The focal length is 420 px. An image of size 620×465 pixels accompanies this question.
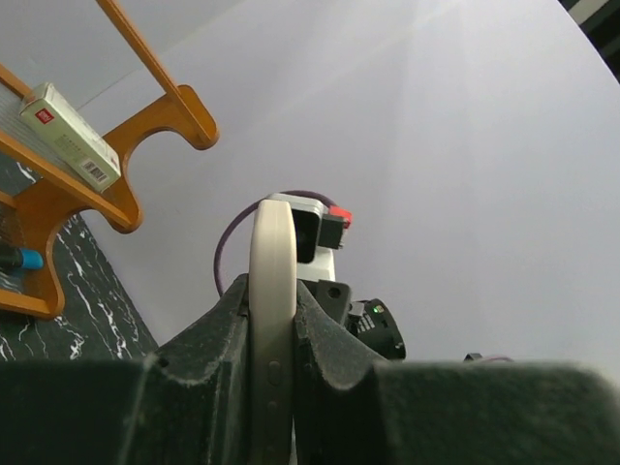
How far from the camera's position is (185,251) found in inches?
30.87

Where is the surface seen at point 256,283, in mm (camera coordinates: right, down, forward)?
(-14, 13, 108)

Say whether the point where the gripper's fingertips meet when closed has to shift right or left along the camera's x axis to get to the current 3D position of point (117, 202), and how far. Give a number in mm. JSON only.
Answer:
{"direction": "left", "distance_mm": 219}

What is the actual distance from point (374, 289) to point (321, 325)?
695mm

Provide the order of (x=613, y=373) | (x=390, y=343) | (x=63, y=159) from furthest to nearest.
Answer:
(x=613, y=373)
(x=63, y=159)
(x=390, y=343)

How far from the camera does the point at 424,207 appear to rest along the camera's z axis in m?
0.786

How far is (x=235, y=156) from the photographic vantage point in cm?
79.6

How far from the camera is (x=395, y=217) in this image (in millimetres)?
786

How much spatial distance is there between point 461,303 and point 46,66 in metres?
0.829

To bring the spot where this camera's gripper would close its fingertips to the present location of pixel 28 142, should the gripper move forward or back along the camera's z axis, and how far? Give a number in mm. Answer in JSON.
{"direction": "forward", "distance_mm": 225}

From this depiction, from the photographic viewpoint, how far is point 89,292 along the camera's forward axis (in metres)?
0.624

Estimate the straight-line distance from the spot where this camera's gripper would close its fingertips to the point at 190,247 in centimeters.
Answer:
67.1

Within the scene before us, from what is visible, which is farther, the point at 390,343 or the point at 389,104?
the point at 389,104

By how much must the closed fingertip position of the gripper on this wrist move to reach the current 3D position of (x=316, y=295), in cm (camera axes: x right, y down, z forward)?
(1.7, 2.0, 11.0)

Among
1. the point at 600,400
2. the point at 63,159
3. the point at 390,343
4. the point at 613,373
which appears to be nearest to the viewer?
the point at 600,400

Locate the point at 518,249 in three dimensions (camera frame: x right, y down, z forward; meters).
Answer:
(0.375, 0.031, 0.782)

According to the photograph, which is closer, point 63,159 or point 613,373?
point 63,159

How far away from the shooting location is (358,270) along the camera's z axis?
78.1 centimetres

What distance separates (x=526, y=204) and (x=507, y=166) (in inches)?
3.08

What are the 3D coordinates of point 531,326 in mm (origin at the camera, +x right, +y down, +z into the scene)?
(396, 170, 777)

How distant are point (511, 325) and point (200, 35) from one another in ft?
2.639

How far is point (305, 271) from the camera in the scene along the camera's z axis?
0.287 m

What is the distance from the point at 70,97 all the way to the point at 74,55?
0.361 feet

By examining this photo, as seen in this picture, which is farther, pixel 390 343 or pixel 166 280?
pixel 166 280

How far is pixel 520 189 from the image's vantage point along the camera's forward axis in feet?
2.584

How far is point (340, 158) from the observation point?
79.4cm

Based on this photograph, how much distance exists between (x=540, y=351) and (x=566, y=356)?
46 millimetres
